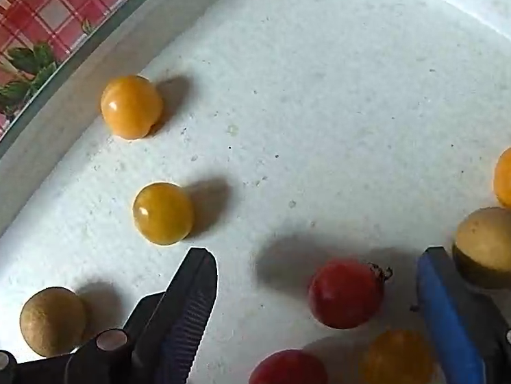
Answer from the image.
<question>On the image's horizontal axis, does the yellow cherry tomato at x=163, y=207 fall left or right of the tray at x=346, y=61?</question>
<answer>Left</answer>
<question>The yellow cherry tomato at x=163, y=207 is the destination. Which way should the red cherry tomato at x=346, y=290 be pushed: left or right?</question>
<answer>Left</answer>
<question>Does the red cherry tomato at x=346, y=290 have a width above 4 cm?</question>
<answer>No</answer>
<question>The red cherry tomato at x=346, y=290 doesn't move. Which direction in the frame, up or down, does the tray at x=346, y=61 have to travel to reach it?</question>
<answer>Down</answer>
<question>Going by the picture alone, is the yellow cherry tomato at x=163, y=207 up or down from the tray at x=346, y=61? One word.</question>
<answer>Down</answer>
